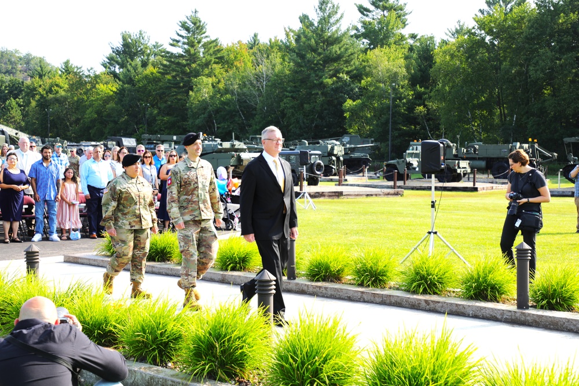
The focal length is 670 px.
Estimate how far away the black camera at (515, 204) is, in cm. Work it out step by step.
Opposite edges: (516, 192), (514, 215)
Real size: about 29.8 cm
Size in the image = sqrt((516 - 514)^2 + (215 - 192)^2) = 23 px
Distance from the camera = focal length * real size / size in the image = 670 * 29.8 / 23 = 868.1 cm
